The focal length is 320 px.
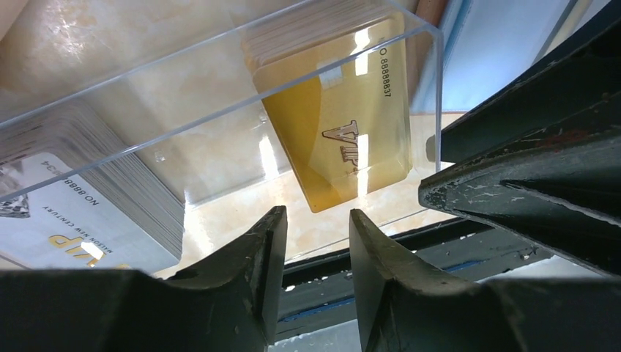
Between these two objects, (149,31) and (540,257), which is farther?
(540,257)

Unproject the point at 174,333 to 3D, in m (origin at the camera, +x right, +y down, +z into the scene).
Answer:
(-0.018, 0.021, 0.041)

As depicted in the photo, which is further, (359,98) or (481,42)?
(481,42)

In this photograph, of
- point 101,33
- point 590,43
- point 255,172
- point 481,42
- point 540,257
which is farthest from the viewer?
point 540,257

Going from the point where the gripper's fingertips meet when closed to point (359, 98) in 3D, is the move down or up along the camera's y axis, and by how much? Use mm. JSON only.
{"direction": "up", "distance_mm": 51}

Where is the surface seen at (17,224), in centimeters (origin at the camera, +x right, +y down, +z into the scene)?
(-12.2, 2.0, 12.9)

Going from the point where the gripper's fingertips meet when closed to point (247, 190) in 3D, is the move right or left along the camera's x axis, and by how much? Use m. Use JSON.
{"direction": "left", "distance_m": 0.045}

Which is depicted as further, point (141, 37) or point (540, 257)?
point (540, 257)

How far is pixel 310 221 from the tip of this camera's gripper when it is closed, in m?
0.099

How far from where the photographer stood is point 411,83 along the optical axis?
17.5 centimetres

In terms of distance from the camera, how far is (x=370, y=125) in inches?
5.51

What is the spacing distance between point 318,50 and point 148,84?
0.085 m

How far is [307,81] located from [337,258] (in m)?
0.213

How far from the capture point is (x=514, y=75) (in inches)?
7.25

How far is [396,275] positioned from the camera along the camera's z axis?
0.073m

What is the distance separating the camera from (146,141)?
0.160 metres

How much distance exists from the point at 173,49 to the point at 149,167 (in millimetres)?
68

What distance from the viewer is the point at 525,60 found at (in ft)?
0.587

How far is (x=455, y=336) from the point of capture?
4.0 centimetres

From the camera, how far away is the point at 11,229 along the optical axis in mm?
129

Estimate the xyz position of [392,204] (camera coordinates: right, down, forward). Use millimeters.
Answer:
(63, 24, 259)

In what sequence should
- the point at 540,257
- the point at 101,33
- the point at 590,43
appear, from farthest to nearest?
the point at 540,257 → the point at 101,33 → the point at 590,43

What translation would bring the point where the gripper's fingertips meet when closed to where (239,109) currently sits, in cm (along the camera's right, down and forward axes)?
(-4.0, -5.4, 1.6)

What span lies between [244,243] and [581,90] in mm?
124

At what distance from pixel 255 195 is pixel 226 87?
8.0 cm

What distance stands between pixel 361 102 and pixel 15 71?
5.62 inches

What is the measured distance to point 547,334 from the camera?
2.9 cm
